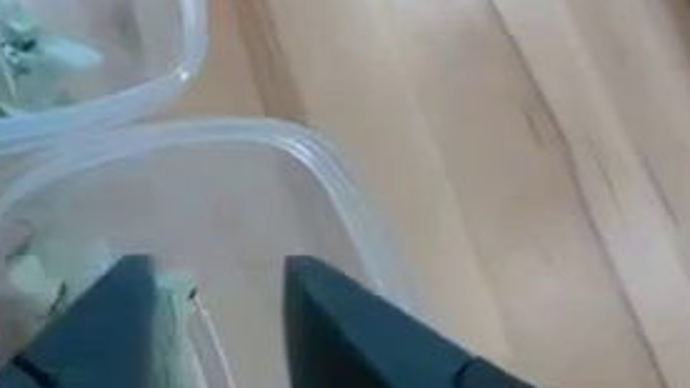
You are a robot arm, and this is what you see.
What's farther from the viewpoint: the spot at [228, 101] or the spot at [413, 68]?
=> The spot at [413, 68]
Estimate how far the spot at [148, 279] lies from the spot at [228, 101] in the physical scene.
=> 13.8 cm
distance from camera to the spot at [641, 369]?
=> 28.0 cm
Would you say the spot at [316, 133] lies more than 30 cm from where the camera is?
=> No
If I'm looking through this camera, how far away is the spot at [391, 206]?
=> 24.7 cm
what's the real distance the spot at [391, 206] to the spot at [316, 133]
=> 3.0 cm
